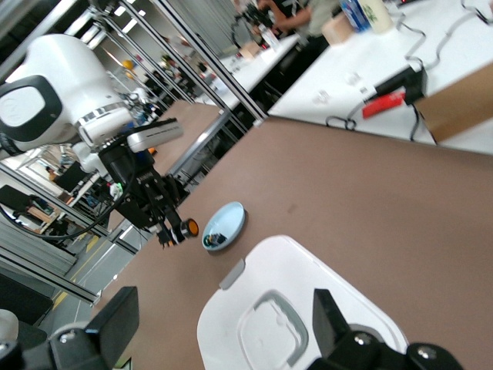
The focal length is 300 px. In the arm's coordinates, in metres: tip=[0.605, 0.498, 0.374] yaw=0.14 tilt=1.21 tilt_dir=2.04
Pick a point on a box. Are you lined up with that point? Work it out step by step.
Box: at (262, 277)
Going straight down, the gripper lands: below the picture
Offset right in the picture: about -0.142 m
Offset up in the picture: about 0.222 m
Picture right, in the arm's axes = (cos(yaw), sin(yaw)) = (cos(0.14), sin(0.14)) = (0.990, 0.140)
Picture up, in the arm's axes = (-sin(yaw), cos(yaw)) = (-0.140, 0.990)
Move = offset right * picture right + offset up * picture up = -0.142 * (0.990, 0.140) + 0.222 * (-0.140, 0.990) = (-0.172, 0.200) m
New position = tip + move = (0.605, 0.498) + (-0.172, 0.200) = (0.433, 0.698) m
Distance to move = sqrt((-0.172)^2 + 0.200^2) = 0.264 m
Lined up (within 0.02 m)? 0.264 >= 0.02, so no
